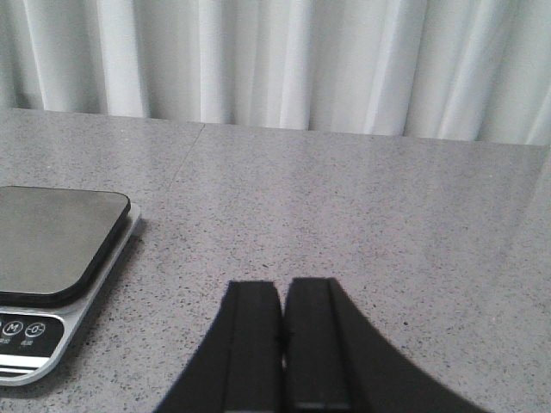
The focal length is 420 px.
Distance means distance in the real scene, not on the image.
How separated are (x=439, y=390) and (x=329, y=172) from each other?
49.9cm

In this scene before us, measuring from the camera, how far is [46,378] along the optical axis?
0.898 ft

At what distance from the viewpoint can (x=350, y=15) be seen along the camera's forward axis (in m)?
0.622

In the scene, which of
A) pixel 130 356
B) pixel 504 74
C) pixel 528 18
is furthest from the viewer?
pixel 504 74

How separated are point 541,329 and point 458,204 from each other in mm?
193

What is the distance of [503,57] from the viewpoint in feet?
2.123

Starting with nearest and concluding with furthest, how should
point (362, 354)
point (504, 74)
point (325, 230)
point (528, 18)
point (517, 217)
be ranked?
point (362, 354), point (325, 230), point (517, 217), point (528, 18), point (504, 74)

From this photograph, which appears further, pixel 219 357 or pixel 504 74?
pixel 504 74

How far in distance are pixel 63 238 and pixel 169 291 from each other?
0.310ft

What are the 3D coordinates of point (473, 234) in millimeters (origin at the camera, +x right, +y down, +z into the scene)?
(211, 40, 448)

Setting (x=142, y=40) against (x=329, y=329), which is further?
(x=142, y=40)

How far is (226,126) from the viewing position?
68.9cm

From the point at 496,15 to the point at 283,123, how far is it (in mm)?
340

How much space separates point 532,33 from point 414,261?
44.8 cm

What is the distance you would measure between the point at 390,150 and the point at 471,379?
40.1 centimetres

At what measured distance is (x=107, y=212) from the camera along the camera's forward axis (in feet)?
1.244

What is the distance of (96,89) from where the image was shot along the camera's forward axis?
0.719m

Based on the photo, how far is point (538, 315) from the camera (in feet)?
1.146

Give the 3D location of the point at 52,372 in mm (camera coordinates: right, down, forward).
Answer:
(-143, 115, 278)

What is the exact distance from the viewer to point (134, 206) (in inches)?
16.58

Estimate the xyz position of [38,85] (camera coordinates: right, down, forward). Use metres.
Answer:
(-0.397, -0.188, 0.724)

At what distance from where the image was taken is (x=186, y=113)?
716 millimetres

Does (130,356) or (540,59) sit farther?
(540,59)
